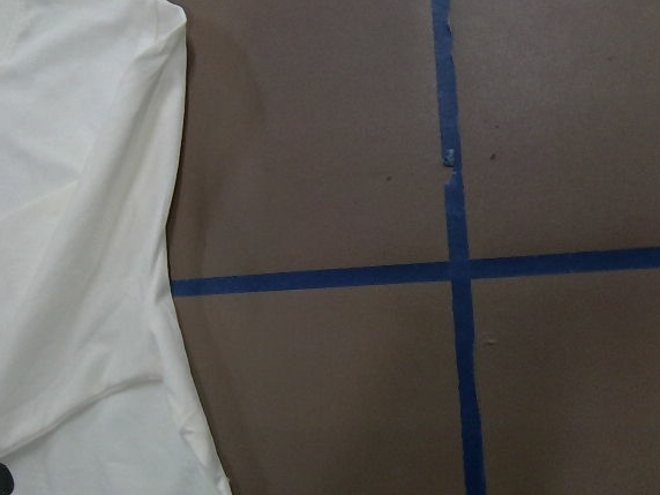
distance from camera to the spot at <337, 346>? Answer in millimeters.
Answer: 286 millimeters.
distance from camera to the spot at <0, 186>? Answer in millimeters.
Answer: 345 millimeters.
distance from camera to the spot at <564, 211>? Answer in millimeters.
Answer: 266 millimeters.
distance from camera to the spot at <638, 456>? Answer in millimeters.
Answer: 250 millimeters.
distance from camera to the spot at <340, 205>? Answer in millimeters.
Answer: 292 millimeters.
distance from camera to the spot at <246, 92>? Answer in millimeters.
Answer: 311 millimeters.
